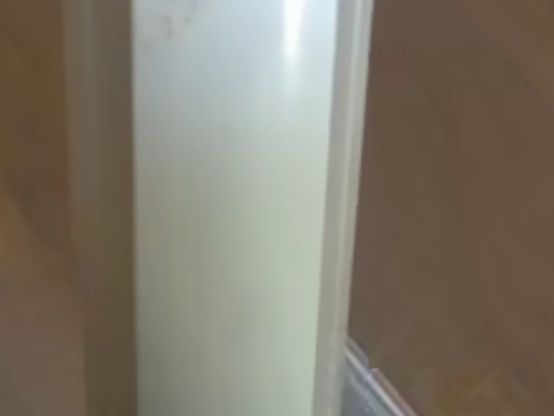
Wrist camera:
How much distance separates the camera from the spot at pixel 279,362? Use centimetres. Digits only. 7
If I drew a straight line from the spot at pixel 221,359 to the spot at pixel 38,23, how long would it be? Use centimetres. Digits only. 28
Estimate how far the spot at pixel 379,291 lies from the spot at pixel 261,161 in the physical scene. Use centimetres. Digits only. 26
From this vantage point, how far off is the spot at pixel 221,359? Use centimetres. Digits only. 7
